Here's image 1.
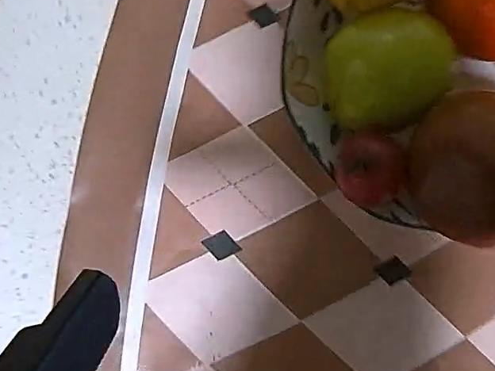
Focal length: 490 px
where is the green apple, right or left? Right
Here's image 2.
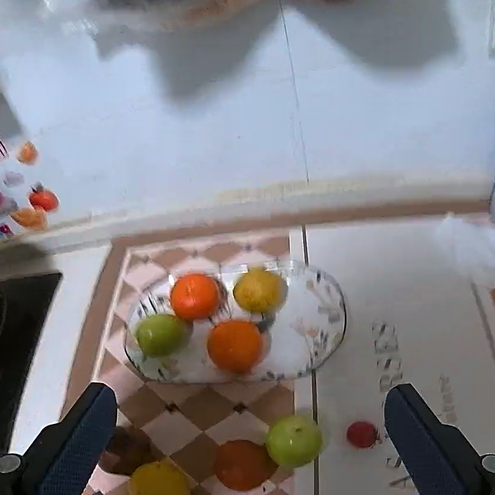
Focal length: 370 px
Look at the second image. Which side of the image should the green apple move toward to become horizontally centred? Right
